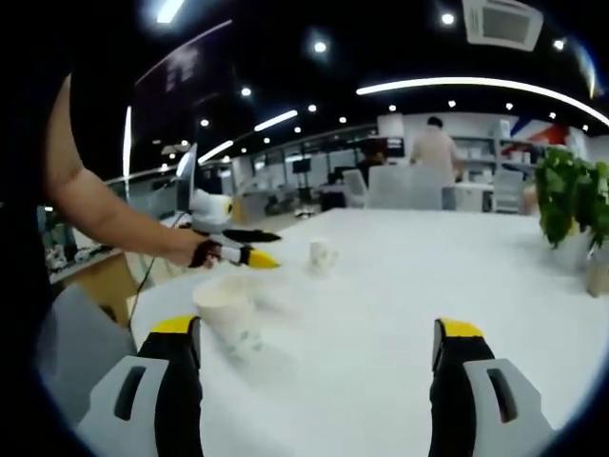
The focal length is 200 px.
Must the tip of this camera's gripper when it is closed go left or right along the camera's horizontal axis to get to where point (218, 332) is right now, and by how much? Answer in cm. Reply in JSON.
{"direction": "left", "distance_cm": 12.4}

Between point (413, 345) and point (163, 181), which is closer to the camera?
point (413, 345)

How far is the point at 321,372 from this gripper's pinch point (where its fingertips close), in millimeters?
138

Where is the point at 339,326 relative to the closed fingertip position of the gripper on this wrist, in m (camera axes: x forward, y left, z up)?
(0.157, -0.027, -0.089)

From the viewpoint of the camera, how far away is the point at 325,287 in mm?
407

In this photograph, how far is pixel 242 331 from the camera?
0.204 m

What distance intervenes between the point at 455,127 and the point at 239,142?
5.869 m

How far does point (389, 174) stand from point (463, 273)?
87.6cm

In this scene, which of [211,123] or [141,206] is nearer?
[211,123]

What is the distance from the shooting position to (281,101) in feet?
12.240

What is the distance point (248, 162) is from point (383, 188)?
5.209 metres

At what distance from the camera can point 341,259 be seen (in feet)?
1.746

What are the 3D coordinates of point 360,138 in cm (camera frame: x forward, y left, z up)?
(510.2, -128.0, 259.5)

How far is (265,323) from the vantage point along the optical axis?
30.7 centimetres

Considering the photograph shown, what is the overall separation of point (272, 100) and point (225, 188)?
9.778ft

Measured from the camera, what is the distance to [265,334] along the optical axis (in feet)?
0.918

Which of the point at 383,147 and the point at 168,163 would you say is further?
the point at 168,163

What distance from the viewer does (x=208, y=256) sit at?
35.1cm

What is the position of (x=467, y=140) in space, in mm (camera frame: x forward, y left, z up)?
(3327, -3572, 2127)

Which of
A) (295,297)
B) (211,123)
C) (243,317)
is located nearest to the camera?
(243,317)

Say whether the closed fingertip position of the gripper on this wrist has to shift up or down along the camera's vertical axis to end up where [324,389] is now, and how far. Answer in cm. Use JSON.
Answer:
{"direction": "down", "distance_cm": 12.2}

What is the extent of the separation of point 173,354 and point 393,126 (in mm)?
5625

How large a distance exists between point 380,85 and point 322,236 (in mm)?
3329

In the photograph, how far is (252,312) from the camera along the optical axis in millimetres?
221

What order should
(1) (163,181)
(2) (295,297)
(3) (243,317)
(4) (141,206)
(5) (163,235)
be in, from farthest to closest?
(1) (163,181) → (4) (141,206) → (2) (295,297) → (5) (163,235) → (3) (243,317)

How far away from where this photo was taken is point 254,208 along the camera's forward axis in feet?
17.986

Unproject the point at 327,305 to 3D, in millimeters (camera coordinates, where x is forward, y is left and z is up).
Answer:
(343, -24, -131)
